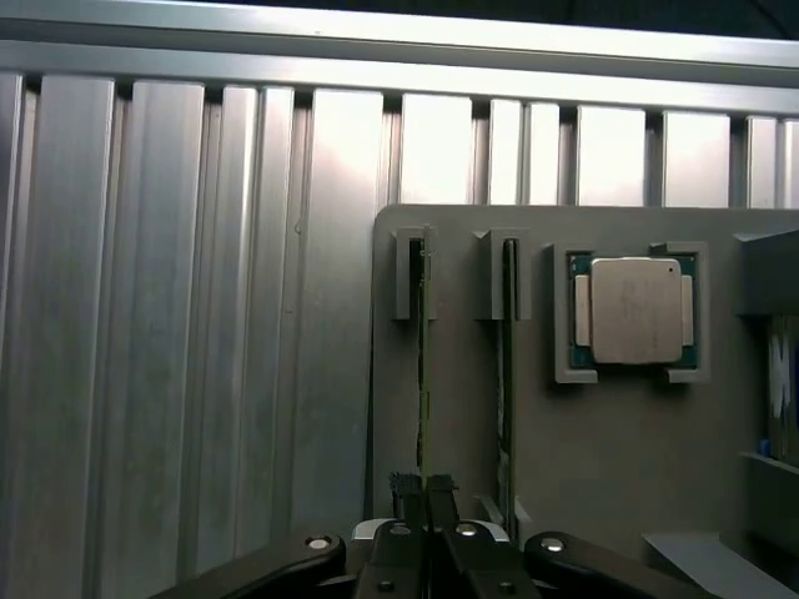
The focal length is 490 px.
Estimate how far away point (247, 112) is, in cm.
21.8
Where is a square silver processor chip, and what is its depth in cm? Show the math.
Pixel: (637, 292)
Edges: (636, 257), (636, 363)
Apparent span = 363 - 257 = 106 px
Physical span ≈ 4.3 cm
Depth = focal length × physical span / apparent span = 490 × 4.3 / 106 = 19.9 cm
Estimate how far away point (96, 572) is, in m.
0.207
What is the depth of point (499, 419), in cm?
20.1
